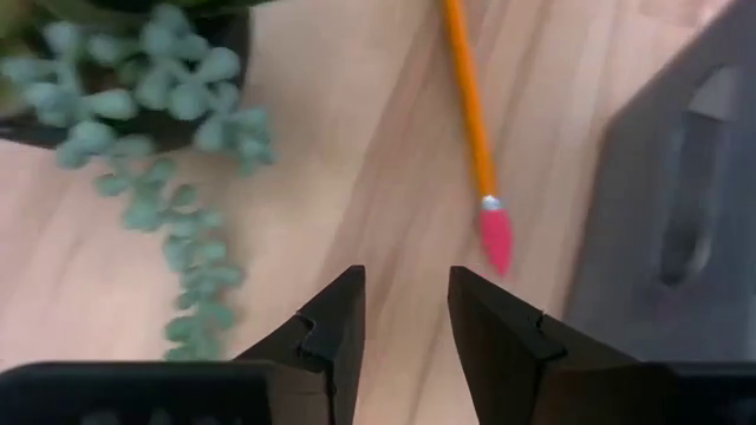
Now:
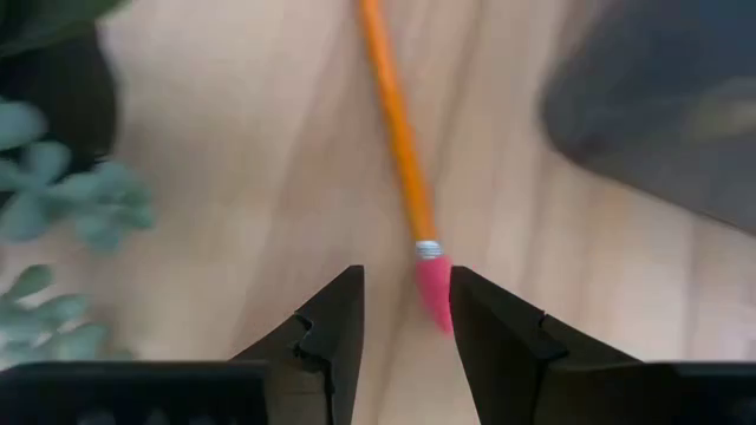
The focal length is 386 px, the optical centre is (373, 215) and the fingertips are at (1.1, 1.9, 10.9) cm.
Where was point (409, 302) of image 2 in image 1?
[472, 247]
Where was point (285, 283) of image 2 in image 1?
[367, 224]
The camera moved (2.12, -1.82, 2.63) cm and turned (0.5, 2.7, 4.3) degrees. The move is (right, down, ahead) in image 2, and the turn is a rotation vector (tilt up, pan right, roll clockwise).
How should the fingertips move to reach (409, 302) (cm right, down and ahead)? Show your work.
Same point in image 1: (472, 247)
Lens distortion: small
With the camera's turn undone = (472, 247) rotated by (-0.5, -2.7, -4.3) degrees = (455, 243)
Shift in y = 243 − 302 = -59 px
Pixels from centre = 243 − 215 = 28 px
Depth = (focal length × move down − pixels from centre × move ahead) / shift = (386 × (-1.82) − 28 × 2.63) / (-59) = (-702.52 − 73.64) / (-59) = -776.16 / (-59) = 13.2 cm
Right of the camera = (x − centre x) × depth / focal length = (409 − 373) × 13.2 / 386 = 1.2 cm
Down from the camera = (y − centre y) × depth / focal length = (302 − 215) × 13.2 / 386 = 3.0 cm
From the fingertips = (right, down, depth) − fingertips = (1.2, 3.0, 13.2) − (1.1, 1.9, 10.9) = (0.1, 1.1, 2.3) cm
Between the fingers? no
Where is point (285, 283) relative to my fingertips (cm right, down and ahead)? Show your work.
Same point in image 1: (367, 224)
Lens distortion: small
With the camera's turn undone = (367, 224) rotated by (-0.5, -2.7, -4.3) degrees = (350, 228)
Shift in x = 350 − 285 = 65 px
Pixels from centre = 350 − 373 = -23 px
Depth = (focal length × move right − pixels from centre × move ahead) / shift = (386 × 2.12 − (-23) × 2.63) / 65 = (818.32 − (-60.49)) / 65 = 878.81 / 65 = 13.5 cm
Right of the camera = (x − centre x) × depth / focal length = (285 − 373) × 13.5 / 386 = -3.1 cm
Down from the camera = (y − centre y) × depth / focal length = (283 − 215) × 13.5 / 386 = 2.4 cm
From the fingertips = (right, down, depth) − fingertips = (-3.1, 2.4, 13.5) − (1.1, 1.9, 10.9) = (-4.2, 0.5, 2.6) cm
Between the fingers? no
